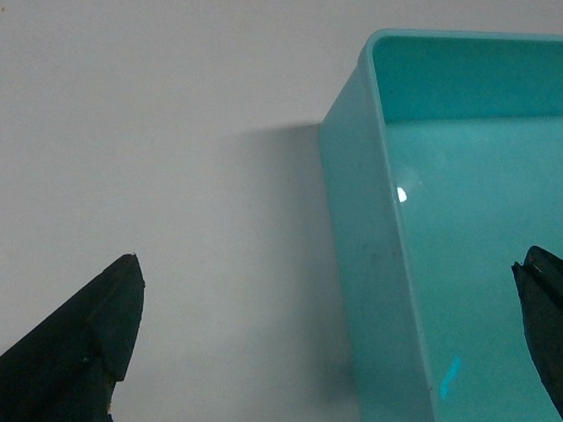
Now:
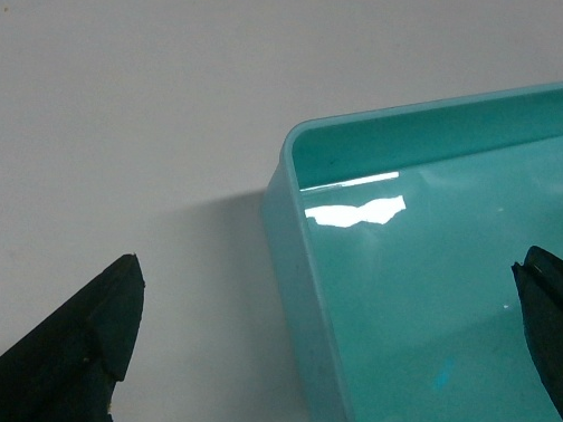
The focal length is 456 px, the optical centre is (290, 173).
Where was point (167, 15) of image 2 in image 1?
[165, 12]
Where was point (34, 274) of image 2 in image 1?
[34, 273]
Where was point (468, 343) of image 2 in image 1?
[476, 338]
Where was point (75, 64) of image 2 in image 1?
[73, 62]
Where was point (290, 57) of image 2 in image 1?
[290, 53]
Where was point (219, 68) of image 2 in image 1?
[218, 65]
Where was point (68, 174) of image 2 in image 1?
[68, 173]
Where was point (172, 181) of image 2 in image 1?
[173, 178]
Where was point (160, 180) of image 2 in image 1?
[160, 177]
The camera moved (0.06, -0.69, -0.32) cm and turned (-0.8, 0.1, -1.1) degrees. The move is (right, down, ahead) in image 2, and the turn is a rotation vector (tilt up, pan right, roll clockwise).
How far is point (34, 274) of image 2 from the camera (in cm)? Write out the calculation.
Same point in image 1: (34, 273)
Lens distortion: small
Without the rotation = (34, 273) rotated by (0.8, -0.1, 1.1) degrees = (32, 262)
Parallax in y = 262 - 274 = -12 px
Pixels from centre = 262 - 173 = 89 px
Depth = (focal length × move down - pixels from centre × move ahead) / parallax = (456 × (-0.69) - 89 × (-0.32)) / (-12) = (-314.64 - (-28.48)) / (-12) = -286.16 / (-12) = 23.8 cm
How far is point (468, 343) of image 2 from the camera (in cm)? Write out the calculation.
Same point in image 1: (476, 338)
Lens distortion: small
Without the rotation = (476, 338) rotated by (0.8, -0.1, 1.1) degrees = (471, 334)
Parallax in y = 334 - 343 = -9 px, too small to triangulate
Depth by eye ≈ 29.0 cm
